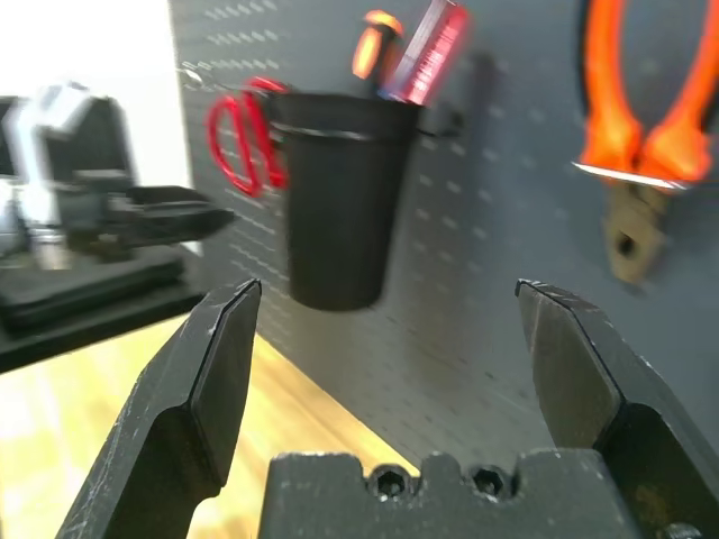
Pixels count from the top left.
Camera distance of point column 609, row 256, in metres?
0.214 metres.

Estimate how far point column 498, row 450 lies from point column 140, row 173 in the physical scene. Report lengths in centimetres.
114.7 centimetres.

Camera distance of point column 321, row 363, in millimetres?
469 millimetres.

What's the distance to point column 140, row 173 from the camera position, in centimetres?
116.4 centimetres.

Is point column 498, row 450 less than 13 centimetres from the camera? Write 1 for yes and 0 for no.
0

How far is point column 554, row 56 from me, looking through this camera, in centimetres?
22.2 centimetres.

